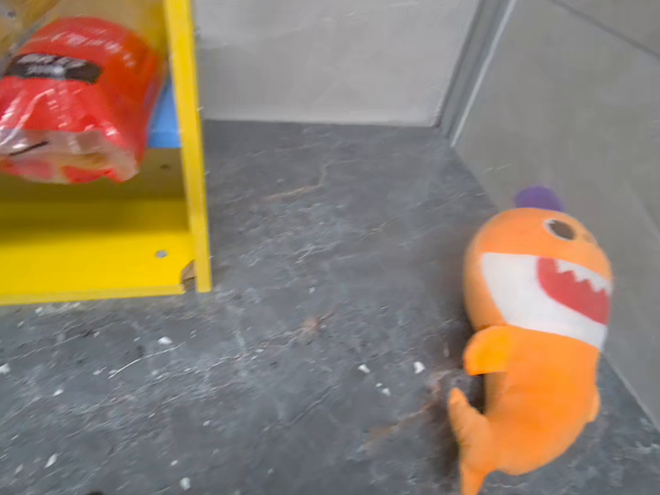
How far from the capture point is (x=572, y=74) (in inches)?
18.89

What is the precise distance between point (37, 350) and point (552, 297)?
378mm

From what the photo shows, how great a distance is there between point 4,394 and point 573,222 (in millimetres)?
437

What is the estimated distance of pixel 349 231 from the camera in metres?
0.432

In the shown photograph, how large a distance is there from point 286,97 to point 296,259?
293 millimetres

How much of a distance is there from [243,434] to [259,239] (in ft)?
0.620

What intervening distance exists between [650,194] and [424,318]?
9.76 inches

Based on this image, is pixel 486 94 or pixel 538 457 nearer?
pixel 538 457

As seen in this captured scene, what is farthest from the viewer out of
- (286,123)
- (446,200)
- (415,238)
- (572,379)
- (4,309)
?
(286,123)

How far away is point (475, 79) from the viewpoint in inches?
24.30

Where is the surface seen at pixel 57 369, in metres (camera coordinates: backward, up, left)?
(-0.268, -0.083, 0.198)

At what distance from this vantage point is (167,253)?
1.145ft

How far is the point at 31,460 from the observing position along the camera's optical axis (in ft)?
0.737

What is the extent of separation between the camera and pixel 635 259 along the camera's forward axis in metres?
0.413

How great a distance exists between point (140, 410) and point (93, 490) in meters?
0.051

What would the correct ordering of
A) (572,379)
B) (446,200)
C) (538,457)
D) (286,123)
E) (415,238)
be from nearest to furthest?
1. (538,457)
2. (572,379)
3. (415,238)
4. (446,200)
5. (286,123)

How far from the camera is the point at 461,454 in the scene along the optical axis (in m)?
0.242

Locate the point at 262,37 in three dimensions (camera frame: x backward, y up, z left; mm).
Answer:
(-535, 252, 90)

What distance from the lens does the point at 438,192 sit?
515mm

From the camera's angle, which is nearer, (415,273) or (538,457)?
(538,457)

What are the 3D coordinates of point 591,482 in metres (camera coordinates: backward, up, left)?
(-0.282, -0.160, -0.188)

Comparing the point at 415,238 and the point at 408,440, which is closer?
the point at 408,440

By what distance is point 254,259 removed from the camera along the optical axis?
377mm
